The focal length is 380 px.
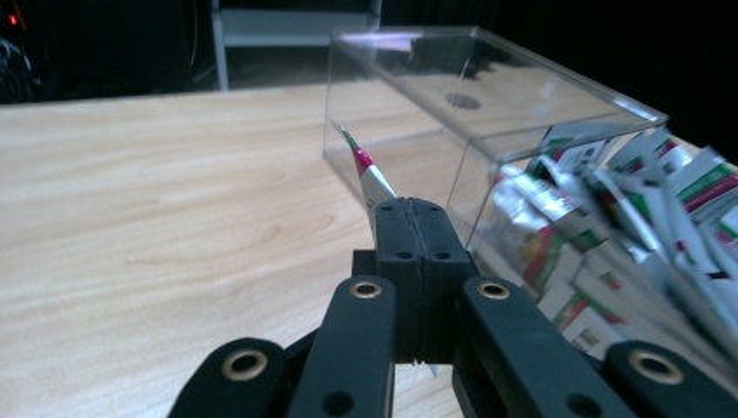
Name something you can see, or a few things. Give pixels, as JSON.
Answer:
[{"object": "thin white sachet", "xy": [369, 173]}, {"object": "clear plastic box", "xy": [409, 105]}]

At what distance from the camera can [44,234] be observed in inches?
9.57

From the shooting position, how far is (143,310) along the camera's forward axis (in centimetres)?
21.2

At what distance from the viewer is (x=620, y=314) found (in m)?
0.147

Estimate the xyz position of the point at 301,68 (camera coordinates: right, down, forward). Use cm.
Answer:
(-36.8, -76.8, 206.1)

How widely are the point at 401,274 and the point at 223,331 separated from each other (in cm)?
16.4

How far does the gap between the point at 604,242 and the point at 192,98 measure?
408mm

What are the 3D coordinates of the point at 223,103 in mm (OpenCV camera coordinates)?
(-158, -115, 408)

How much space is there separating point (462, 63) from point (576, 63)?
93.1 cm

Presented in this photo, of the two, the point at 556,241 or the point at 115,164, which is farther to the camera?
the point at 115,164

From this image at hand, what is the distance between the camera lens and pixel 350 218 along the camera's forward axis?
0.971 ft

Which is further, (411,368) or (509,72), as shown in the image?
(509,72)

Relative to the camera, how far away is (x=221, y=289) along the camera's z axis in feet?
0.755

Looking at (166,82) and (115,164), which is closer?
(115,164)

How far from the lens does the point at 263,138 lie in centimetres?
36.6

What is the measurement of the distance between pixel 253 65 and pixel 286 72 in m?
0.187

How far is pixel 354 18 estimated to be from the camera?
5.839ft

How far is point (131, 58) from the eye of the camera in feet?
4.493
